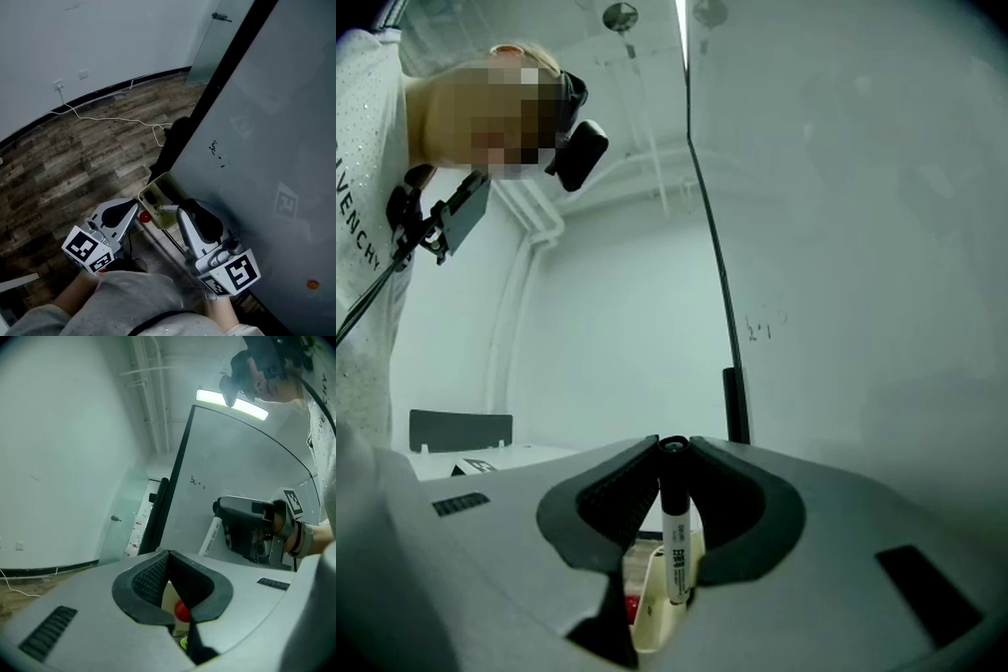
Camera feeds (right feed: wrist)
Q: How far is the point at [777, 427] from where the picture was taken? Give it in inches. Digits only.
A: 4.9
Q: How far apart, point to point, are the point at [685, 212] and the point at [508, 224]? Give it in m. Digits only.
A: 1.953
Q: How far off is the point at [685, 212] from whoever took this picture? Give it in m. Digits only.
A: 2.043
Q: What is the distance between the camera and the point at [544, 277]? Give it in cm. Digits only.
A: 200.9
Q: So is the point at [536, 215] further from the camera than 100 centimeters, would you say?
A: yes
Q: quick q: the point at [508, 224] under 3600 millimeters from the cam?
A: yes
